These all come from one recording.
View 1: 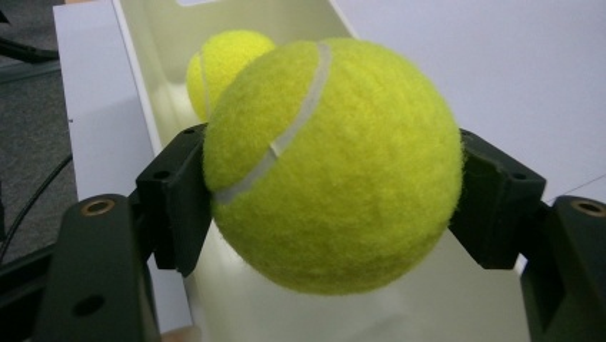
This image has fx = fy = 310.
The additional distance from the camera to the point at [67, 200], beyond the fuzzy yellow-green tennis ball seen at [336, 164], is 0.81 m.
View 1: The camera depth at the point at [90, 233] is 0.06 m.
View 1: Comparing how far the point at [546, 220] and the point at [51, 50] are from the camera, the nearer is the point at [546, 220].
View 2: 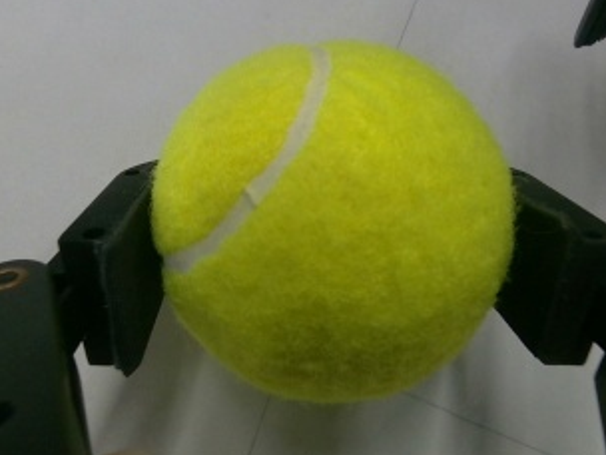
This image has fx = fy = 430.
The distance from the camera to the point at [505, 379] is 0.12 m.
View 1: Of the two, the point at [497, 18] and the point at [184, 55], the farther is the point at [497, 18].
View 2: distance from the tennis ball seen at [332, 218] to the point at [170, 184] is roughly 0.03 m
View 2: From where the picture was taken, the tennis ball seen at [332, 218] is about 0.06 m away.
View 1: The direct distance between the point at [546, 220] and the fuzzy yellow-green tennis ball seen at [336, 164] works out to 0.05 m.
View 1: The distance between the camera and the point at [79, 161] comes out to 0.21 m.
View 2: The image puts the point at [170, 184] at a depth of 0.07 m.
